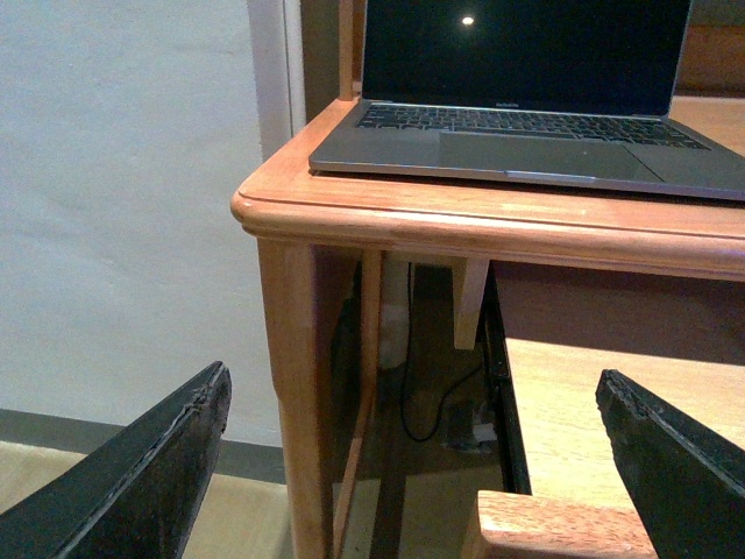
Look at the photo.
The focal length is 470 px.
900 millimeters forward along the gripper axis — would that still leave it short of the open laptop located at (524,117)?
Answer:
No
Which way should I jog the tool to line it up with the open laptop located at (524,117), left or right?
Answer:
Right
